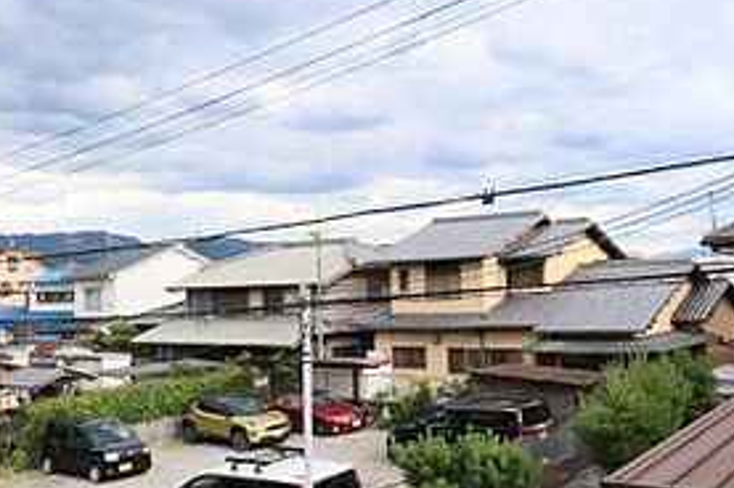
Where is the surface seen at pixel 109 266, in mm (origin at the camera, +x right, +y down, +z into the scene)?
(-16035, 1428, 59399)

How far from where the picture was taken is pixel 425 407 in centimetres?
2279

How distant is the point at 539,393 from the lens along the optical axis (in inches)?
850

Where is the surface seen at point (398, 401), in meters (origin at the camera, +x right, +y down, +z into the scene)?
(0.93, 4.24, 23.68)

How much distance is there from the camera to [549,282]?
2954cm

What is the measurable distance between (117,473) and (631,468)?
16.3 meters

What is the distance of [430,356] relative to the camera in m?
30.0

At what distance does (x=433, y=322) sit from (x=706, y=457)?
22.8 meters

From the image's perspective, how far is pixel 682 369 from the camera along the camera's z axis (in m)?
17.1

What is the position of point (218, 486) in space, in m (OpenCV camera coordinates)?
(-2.28, 3.86, 14.53)

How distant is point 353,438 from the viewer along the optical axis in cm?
2452

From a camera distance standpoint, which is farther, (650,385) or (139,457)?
(139,457)

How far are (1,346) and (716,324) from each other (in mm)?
39563

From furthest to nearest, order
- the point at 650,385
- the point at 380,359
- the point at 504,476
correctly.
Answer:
the point at 380,359, the point at 650,385, the point at 504,476

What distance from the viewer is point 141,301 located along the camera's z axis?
58.4 metres

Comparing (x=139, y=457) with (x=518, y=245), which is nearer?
(x=139, y=457)

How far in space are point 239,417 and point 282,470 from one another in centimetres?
1042

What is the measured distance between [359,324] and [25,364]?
40.9 feet

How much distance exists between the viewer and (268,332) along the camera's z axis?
33.8 m

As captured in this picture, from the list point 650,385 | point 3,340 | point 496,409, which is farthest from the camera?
point 3,340

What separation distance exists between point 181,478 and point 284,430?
3.88m

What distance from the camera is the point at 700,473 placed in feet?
21.8

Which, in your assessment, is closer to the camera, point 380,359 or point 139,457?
point 139,457
